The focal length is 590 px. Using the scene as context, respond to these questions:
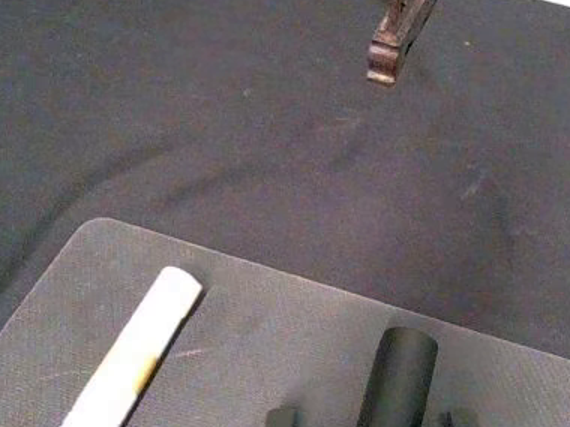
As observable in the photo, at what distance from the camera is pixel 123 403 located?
188 millimetres

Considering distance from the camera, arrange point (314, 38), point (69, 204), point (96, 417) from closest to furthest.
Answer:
point (96, 417), point (69, 204), point (314, 38)

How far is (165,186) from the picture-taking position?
24.9cm

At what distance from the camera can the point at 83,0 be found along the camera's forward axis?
1.084 ft

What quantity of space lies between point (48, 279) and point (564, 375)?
0.609 feet

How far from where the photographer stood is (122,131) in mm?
270

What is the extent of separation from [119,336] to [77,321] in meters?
0.021

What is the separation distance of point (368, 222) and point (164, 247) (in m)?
0.079

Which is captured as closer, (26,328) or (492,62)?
(26,328)

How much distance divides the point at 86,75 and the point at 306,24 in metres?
0.111

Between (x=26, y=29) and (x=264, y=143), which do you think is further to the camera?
(x=26, y=29)

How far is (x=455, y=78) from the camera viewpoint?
0.912 feet

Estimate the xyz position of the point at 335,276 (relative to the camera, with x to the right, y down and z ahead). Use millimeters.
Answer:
(19, 23, 217)

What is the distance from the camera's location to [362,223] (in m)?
0.231

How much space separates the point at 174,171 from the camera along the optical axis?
0.832ft

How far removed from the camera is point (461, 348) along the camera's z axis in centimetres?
19.6

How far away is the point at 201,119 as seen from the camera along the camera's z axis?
0.272 meters

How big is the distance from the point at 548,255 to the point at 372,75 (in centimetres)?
11.9

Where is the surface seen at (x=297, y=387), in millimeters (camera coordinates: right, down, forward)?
(4, 57, 192)

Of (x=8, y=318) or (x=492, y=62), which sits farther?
(x=492, y=62)

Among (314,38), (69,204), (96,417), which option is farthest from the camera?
(314,38)

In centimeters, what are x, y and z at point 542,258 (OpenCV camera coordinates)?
(9.8, 1.7, 21.6)

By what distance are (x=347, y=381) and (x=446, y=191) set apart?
9.1 cm
